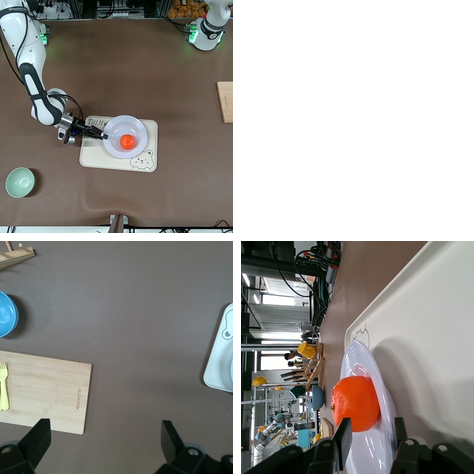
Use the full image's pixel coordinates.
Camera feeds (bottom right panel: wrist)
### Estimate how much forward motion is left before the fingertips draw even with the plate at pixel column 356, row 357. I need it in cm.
Around 9.7 cm

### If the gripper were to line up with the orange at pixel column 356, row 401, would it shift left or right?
Left

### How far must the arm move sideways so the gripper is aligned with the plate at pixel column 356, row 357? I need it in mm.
Left by 27 mm

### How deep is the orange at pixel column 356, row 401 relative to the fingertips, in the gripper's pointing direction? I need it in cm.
Around 5.3 cm

